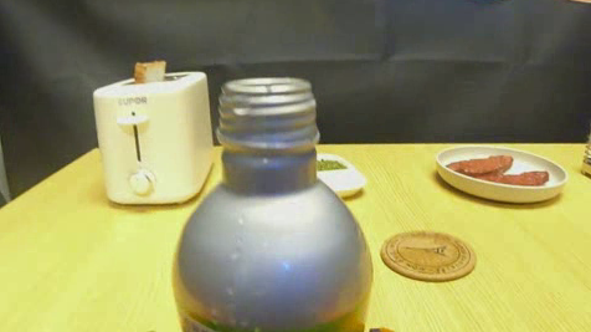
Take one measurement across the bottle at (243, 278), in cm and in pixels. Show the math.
True span ≈ 5.6 cm
Edge pixels: (174, 278), (371, 278)
Apparent span = 371 − 174 = 197 px
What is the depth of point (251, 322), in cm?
10.0
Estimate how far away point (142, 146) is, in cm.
43.1
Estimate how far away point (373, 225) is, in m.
0.42
